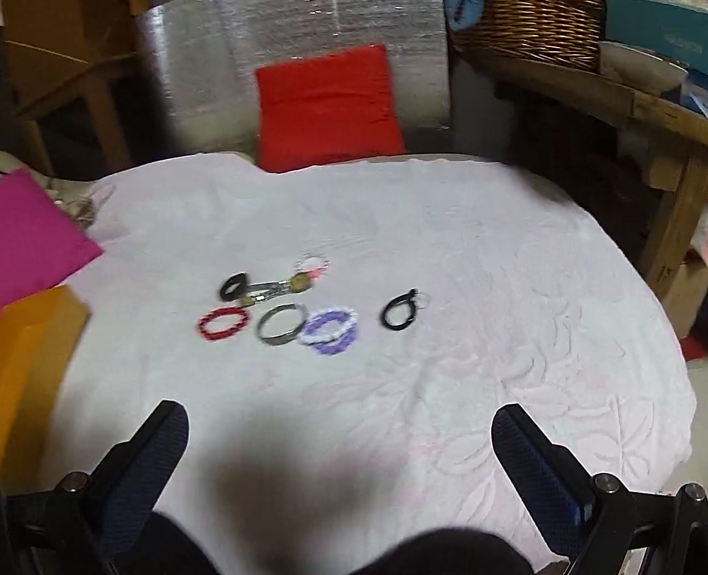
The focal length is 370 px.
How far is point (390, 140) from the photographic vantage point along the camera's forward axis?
3.144ft

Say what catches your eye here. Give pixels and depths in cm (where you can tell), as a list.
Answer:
- wicker basket (528, 18): 55.4 cm
- black ring (233, 287)
- watch (281, 287): 47.0 cm
- black clip (400, 311): 41.7 cm
- orange box (13, 378)
- red bead bracelet (222, 324)

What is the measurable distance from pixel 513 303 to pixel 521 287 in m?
0.034

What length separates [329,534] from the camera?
0.248 metres

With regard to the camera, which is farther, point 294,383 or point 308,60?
point 308,60

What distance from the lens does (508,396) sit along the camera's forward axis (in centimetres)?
31.9

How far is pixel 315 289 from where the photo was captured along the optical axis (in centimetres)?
46.1

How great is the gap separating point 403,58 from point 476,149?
40.6 centimetres

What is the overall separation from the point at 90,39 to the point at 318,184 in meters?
0.921

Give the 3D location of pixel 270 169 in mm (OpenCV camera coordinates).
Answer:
(-225, -325, 948)

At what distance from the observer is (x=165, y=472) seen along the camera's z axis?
84mm

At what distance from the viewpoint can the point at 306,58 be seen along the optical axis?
0.982 m

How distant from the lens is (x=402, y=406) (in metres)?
0.323

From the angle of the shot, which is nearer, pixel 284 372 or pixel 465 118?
pixel 284 372

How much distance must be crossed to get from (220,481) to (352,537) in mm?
130

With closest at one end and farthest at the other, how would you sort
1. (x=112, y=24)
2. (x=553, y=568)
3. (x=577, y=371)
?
(x=553, y=568) → (x=577, y=371) → (x=112, y=24)

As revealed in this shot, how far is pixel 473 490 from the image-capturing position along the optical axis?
26.1 centimetres

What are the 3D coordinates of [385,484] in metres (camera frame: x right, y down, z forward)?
(0.028, 0.164, 0.274)
